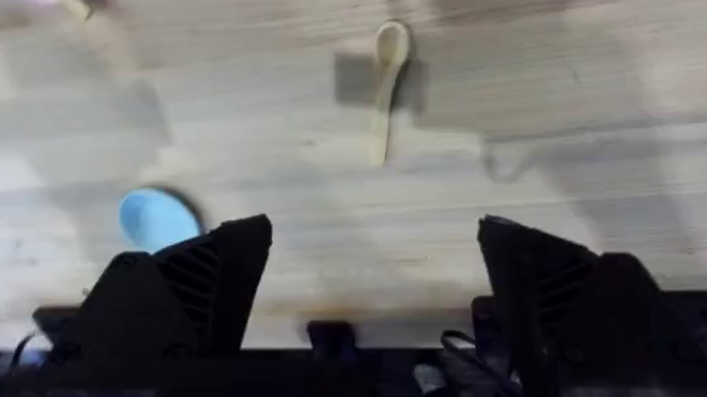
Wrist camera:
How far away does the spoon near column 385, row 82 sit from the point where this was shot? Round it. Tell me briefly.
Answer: 13 in, roughly.
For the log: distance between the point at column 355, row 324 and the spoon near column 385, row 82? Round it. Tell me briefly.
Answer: I'd say 10 in.
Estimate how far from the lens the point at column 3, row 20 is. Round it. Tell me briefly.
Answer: 14 in or so.
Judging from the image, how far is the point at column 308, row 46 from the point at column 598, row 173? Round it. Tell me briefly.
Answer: They're about 9 in apart.
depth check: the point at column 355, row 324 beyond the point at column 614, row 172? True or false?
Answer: True
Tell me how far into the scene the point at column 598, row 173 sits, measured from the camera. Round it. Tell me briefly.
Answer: The depth is 13 in.
